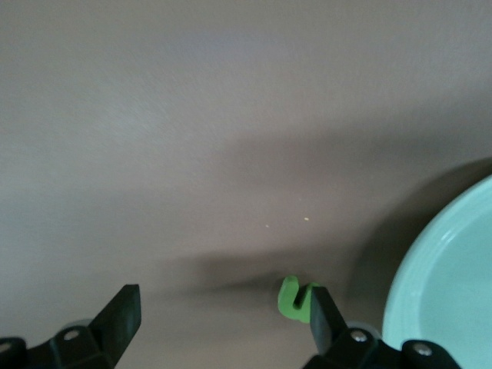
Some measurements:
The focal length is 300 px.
What's the distance between the gripper's fingertips and the blue plate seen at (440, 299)? A rough figure will do. Don't use digits.
One hundred nineteen millimetres
